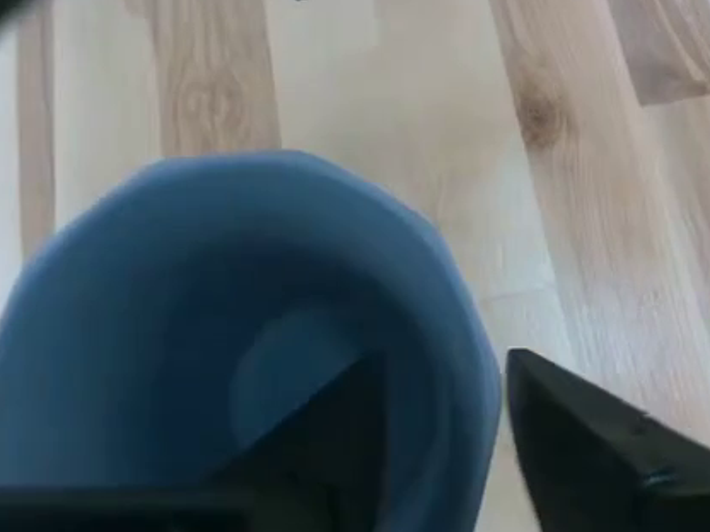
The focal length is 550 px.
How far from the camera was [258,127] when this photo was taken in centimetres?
21.6

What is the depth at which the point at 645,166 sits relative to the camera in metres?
0.188

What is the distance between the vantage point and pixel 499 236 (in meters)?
0.190

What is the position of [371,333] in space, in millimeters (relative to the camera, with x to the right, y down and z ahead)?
(5, 18, 150)

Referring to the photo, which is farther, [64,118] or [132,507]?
[64,118]

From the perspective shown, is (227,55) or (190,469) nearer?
(190,469)

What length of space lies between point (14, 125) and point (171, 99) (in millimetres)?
66

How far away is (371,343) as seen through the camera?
0.493 ft

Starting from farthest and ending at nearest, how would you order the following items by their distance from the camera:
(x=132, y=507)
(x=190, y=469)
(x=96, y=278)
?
(x=190, y=469) > (x=96, y=278) > (x=132, y=507)

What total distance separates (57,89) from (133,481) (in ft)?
0.580

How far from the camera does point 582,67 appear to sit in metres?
0.201

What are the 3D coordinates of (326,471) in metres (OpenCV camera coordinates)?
(-0.003, 0.023, 0.062)

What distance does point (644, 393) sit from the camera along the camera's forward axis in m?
0.170

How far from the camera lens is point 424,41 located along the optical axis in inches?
8.42

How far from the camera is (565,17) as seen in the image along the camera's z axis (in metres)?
0.207

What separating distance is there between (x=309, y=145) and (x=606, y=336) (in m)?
0.125

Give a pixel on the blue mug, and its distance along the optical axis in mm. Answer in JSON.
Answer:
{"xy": [214, 333], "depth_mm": 149}

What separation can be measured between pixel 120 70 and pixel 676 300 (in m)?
0.228
